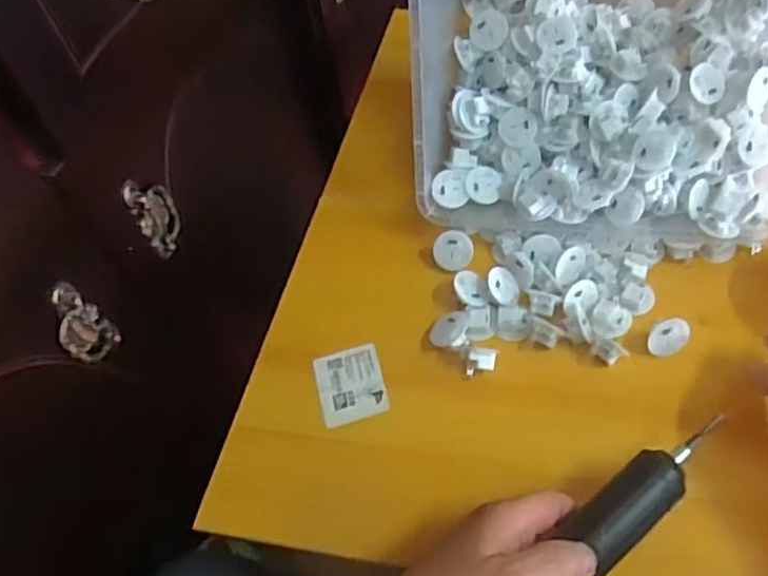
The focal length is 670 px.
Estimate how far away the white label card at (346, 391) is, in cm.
52.3
